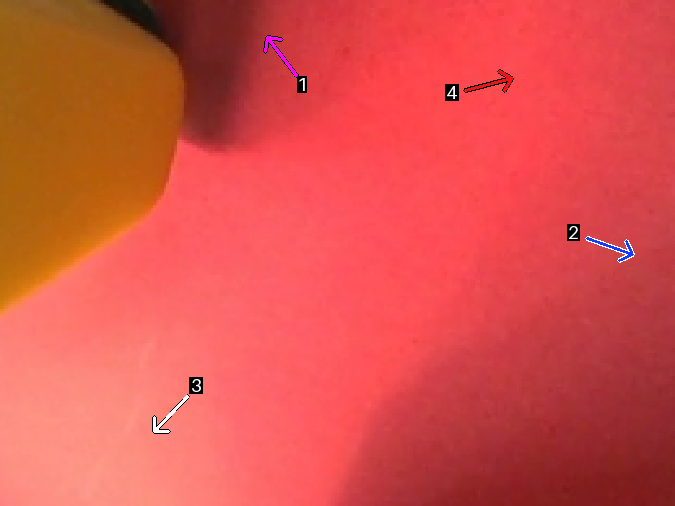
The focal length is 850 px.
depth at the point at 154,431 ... 99 millimeters
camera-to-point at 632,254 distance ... 66 millimeters
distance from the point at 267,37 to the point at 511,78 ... 25 millimeters
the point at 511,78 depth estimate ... 70 millimeters
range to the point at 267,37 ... 82 millimeters
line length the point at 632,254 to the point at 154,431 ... 59 millimeters
